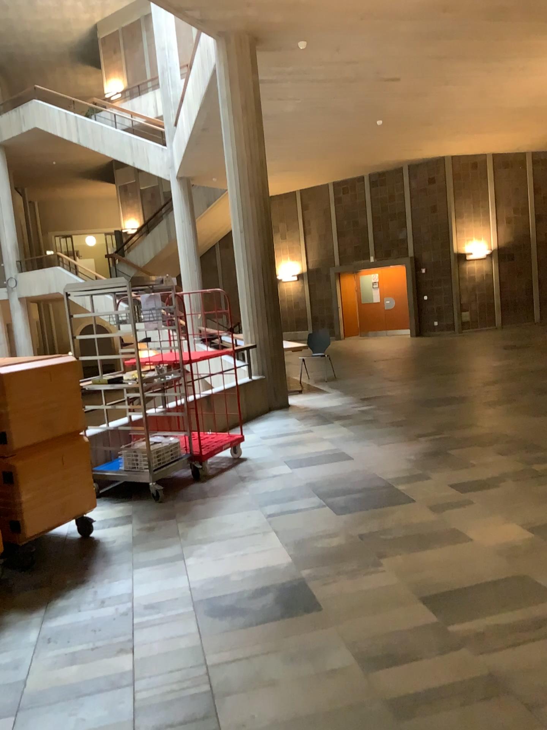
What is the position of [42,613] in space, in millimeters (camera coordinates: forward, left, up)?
(3152, 1205, -1299)

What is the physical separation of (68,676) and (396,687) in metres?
1.38

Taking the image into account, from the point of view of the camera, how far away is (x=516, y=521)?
3.72m

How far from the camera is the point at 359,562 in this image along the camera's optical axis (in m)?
3.40

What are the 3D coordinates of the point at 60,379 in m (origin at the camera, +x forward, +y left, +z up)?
(3.91, 1.39, -0.11)

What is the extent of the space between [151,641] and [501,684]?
1502 mm

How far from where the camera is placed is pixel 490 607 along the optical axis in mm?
2803

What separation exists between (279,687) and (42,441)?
2.19 m

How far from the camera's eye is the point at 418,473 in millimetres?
4770

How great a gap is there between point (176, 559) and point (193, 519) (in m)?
0.64

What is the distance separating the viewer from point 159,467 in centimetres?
498

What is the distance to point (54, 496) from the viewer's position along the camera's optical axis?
3867 millimetres

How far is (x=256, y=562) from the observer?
352 cm

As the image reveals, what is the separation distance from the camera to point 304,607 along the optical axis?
9.72 feet

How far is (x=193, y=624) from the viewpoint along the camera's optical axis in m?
2.89

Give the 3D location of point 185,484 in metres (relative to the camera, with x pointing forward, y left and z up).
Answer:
(4.95, 0.73, -0.99)
